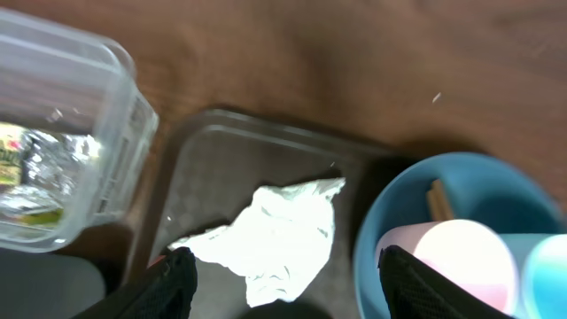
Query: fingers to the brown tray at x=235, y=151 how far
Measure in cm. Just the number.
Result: 19.0
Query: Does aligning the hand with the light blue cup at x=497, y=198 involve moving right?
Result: Yes
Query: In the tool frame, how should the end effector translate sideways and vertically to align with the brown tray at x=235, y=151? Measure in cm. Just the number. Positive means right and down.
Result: (-4.8, 4.1)
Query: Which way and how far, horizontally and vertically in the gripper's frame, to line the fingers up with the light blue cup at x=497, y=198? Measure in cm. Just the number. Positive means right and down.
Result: (20.6, 8.3)
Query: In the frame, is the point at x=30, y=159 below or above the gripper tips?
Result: Above
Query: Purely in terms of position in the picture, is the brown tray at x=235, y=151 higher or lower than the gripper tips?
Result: Higher
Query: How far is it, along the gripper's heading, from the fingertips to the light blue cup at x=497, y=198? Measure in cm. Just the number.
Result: 16.2
